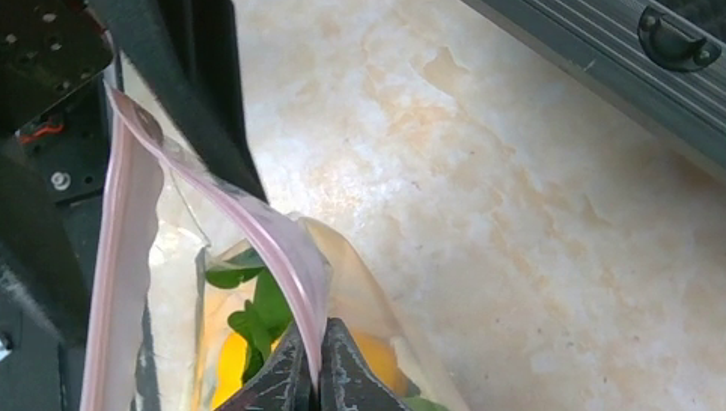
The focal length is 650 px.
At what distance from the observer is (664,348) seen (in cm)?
39.1

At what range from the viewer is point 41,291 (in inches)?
5.69

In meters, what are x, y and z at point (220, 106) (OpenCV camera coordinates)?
(-0.034, -0.023, 0.155)

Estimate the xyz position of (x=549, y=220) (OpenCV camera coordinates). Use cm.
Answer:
(12.1, 1.0, 43.1)

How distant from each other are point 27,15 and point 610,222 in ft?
1.19

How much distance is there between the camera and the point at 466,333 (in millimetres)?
410

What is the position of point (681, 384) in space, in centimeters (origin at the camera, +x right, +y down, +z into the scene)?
(18.7, 10.5, 38.2)

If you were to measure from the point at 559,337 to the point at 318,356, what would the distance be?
0.32 meters

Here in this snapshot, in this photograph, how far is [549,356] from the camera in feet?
1.31

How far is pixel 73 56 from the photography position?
0.17m

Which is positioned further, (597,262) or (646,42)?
(597,262)

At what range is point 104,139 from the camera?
0.49 metres

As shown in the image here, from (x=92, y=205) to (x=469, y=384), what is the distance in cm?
29.8

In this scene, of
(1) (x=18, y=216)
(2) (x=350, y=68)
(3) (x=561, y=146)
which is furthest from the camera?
(2) (x=350, y=68)

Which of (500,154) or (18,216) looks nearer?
(18,216)

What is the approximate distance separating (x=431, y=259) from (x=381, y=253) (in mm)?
33

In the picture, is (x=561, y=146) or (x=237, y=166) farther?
(x=561, y=146)

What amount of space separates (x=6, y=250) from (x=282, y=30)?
0.40 meters

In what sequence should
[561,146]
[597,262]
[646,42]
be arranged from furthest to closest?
[561,146] → [597,262] → [646,42]

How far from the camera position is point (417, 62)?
489 mm

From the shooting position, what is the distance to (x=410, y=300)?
42.3cm

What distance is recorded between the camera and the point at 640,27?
0.27 metres

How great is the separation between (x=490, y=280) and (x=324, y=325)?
0.30 meters
